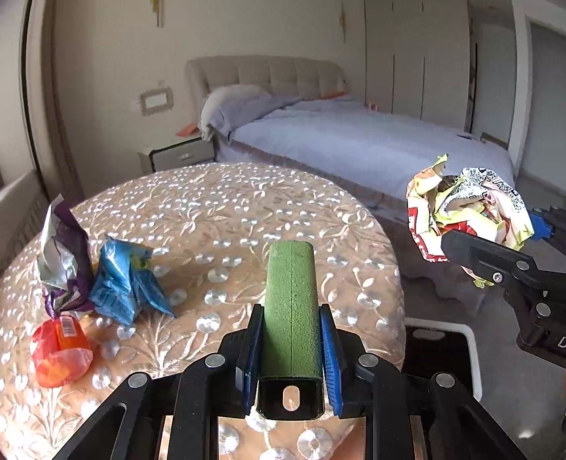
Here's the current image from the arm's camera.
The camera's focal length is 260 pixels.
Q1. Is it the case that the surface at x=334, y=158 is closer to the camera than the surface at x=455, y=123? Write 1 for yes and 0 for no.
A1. 1

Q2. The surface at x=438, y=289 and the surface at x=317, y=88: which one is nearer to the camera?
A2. The surface at x=438, y=289.

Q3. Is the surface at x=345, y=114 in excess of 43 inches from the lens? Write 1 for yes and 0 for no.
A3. 1

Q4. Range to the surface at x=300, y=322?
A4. 3.8 inches.

